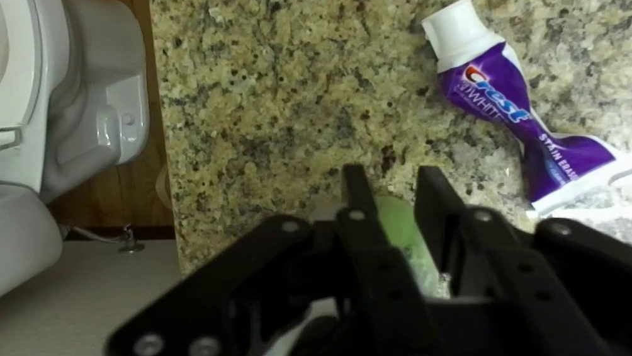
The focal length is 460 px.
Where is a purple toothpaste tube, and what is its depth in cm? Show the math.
Location: (495, 86)
Endpoints: (424, 19), (588, 191)
Apparent size = √((588 - 424)² + (191 - 19)²) = 238 px
Physical size ≈ 12.5 cm
Distance from the camera = focal length · physical size / apparent size = 460 · 12.5 / 238 = 24.2 cm
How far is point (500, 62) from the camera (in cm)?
24.7
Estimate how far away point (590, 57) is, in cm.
25.2
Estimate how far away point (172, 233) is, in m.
1.253
